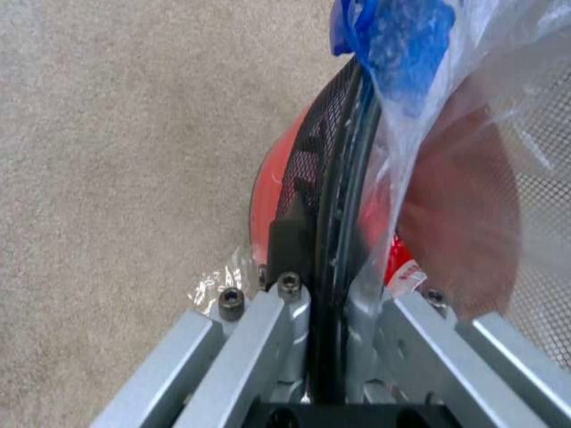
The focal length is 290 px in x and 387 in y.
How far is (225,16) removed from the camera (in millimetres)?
421

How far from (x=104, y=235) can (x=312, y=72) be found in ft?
1.087

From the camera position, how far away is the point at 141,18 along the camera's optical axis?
1.268ft

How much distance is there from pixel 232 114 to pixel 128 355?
0.256 metres

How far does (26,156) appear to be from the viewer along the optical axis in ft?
1.067

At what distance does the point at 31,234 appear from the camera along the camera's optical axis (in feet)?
1.034

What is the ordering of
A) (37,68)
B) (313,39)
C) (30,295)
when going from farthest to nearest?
(313,39) > (37,68) > (30,295)

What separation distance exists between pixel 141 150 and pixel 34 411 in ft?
0.766

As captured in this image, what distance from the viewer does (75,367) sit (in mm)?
308

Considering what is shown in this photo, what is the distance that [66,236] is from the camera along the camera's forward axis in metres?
0.324

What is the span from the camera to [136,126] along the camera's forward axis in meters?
0.361

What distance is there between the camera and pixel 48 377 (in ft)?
0.988

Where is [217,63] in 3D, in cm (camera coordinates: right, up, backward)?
(-9.3, 15.8, -40.5)

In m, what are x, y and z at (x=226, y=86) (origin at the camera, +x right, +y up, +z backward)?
(-0.081, 0.132, -0.402)

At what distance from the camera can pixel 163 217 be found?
1.160 ft

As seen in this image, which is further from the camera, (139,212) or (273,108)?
(273,108)

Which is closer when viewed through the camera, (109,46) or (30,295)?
(30,295)

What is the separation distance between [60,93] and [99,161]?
78mm

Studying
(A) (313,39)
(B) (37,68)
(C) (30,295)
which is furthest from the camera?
(A) (313,39)

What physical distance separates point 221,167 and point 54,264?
0.202 meters

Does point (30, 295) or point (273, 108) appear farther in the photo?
point (273, 108)

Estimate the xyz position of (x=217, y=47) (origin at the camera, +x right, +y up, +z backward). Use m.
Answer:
(-0.094, 0.176, -0.408)

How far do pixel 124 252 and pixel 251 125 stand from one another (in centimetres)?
20.0
